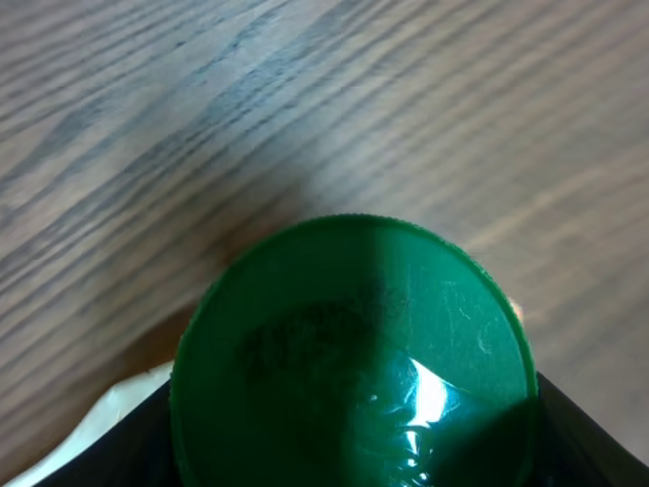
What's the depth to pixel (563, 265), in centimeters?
20.2 cm
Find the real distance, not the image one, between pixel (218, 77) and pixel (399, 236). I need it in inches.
4.8 in
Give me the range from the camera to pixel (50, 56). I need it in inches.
6.1 in
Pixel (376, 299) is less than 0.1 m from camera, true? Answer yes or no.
yes
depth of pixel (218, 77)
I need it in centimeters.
16.4 cm
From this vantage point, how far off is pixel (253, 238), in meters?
0.176 m
